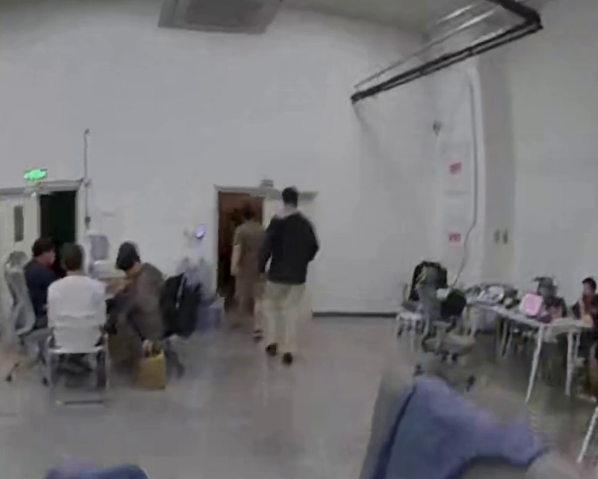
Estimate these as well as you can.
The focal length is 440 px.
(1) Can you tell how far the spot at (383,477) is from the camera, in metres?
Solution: about 1.006 m
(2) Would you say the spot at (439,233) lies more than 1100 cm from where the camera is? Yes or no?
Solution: no
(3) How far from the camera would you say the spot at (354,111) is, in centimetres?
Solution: about 782.3 cm
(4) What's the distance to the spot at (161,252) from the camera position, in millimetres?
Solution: about 6652 mm
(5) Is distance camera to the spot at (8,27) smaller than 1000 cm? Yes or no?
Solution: yes
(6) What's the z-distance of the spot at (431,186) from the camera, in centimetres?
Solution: about 837.7 cm
